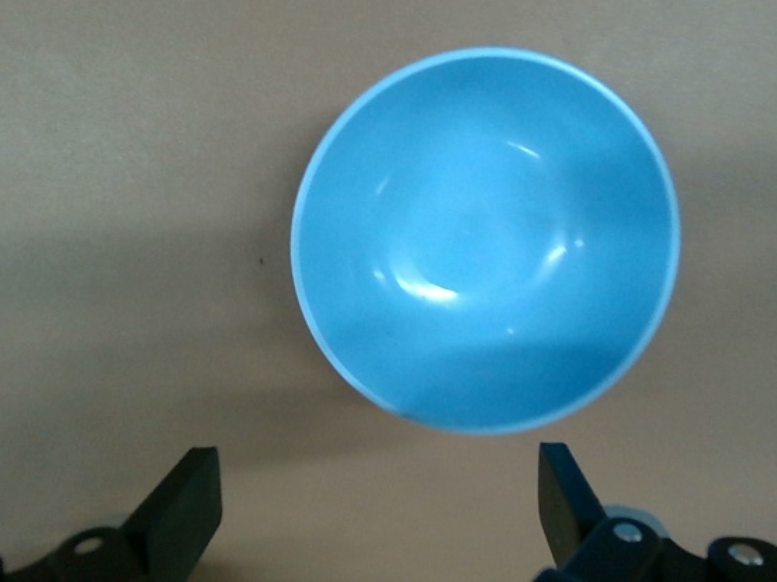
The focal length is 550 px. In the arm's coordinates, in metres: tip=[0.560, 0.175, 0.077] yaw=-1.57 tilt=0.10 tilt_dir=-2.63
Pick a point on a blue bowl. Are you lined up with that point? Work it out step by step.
Blue bowl: pixel (485, 238)
Where the gripper would land: (382, 409)
Offset right in the image ≈ 0.045 m
Offset up in the image ≈ 0.053 m
Image right, in the arm's axes = (cos(yaw), sin(yaw)) = (cos(-1.57), sin(-1.57)) = (0.001, -1.000)
Image up, in the arm's axes = (-sin(yaw), cos(yaw)) = (1.000, 0.001)
Move = offset right × image right + offset up × image up = 0.045 × (0.001, -1.000) + 0.053 × (1.000, 0.001) = (0.053, -0.045) m
Target = tip + move = (0.560, 0.175) + (0.053, -0.045) = (0.613, 0.130) m
Length of the move = √(0.053² + (-0.045)²) = 0.070 m
Lined up (within 0.02 m)? 0.070 ≥ 0.02, so no
